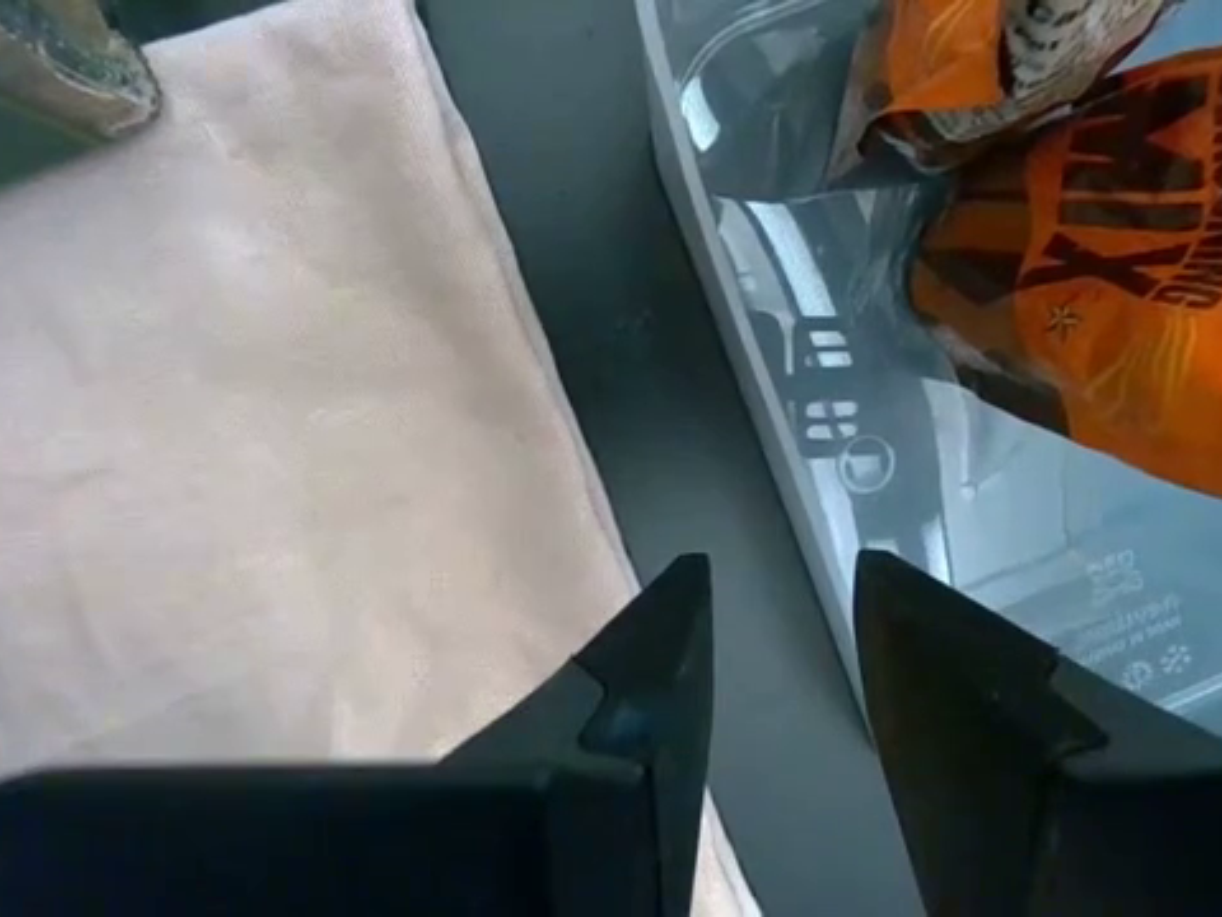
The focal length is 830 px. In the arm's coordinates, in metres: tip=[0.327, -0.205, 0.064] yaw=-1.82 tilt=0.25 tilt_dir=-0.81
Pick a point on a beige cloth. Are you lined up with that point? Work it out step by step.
Beige cloth: pixel (232, 444)
Going straight down, the gripper lands at: (707, 503)
Gap right in the picture: about -0.089 m
Gap up in the picture: about 0.013 m
Picture right, in the arm's axes = (cos(yaw), sin(yaw)) = (cos(-1.82), sin(-1.82)) = (-0.247, -0.969)
Picture up, in the arm's axes = (-sin(yaw), cos(yaw)) = (0.969, -0.247)
Move = gap right * picture right + gap up * picture up = -0.089 * (-0.247, -0.969) + 0.013 * (0.969, -0.247) = (0.035, 0.083) m
Goal = tip + move = (0.327, -0.205) + (0.035, 0.083) = (0.362, -0.122) m
Length of the move = sqrt(0.035^2 + 0.083^2) = 0.090 m
Lined up (within 0.02 m)? 0.090 >= 0.02, so no
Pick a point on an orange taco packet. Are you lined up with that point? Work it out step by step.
Orange taco packet: pixel (1213, 276)
Going straight down, the gripper lands at: (707, 503)
Gap right in the picture: about 0.052 m
Gap up in the picture: about 0.041 m
Picture right, in the arm's axes = (cos(yaw), sin(yaw)) = (cos(-1.82), sin(-1.82)) = (-0.247, -0.969)
Picture up, in the arm's axes = (-sin(yaw), cos(yaw)) = (0.969, -0.247)
Move = gap right * picture right + gap up * picture up = 0.052 * (-0.247, -0.969) + 0.041 * (0.969, -0.247) = (0.027, -0.061) m
Goal = tip + move = (0.327, -0.205) + (0.027, -0.061) = (0.354, -0.266) m
Length of the move = sqrt(0.027^2 + (-0.061)^2) = 0.067 m
Lined up (within 0.02 m)? 0.067 >= 0.02, so no
